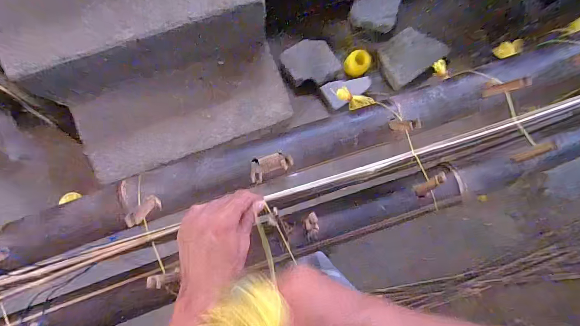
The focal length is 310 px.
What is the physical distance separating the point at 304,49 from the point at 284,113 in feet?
1.12

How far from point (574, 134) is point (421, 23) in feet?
3.17

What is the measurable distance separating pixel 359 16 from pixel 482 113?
1060mm

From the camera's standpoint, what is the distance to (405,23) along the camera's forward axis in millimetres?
1325

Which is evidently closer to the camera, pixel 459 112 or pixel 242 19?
pixel 459 112

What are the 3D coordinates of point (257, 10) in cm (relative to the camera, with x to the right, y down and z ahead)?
(-11.0, -51.0, 103.0)

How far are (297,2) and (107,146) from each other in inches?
36.72

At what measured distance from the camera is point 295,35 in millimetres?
1318

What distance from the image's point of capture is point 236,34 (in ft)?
3.45

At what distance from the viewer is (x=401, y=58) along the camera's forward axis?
1.39 metres

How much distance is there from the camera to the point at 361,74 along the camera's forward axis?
1329 mm

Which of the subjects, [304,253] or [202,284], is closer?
[202,284]

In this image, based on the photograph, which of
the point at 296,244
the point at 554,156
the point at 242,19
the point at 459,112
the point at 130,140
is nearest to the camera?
the point at 296,244

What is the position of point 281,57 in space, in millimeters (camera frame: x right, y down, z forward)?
(-40, -445, 1304)

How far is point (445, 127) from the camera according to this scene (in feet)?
1.49

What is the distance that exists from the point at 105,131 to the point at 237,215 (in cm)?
96.6

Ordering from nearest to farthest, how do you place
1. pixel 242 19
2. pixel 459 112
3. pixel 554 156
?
1. pixel 459 112
2. pixel 554 156
3. pixel 242 19

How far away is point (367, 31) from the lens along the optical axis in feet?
4.44

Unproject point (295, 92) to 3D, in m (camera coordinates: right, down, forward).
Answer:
(0.021, -0.305, 1.334)

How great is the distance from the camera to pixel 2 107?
1.03 metres

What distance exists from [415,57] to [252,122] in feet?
2.54

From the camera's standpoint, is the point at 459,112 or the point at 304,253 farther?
the point at 459,112

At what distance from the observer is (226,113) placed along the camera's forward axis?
1.17 metres
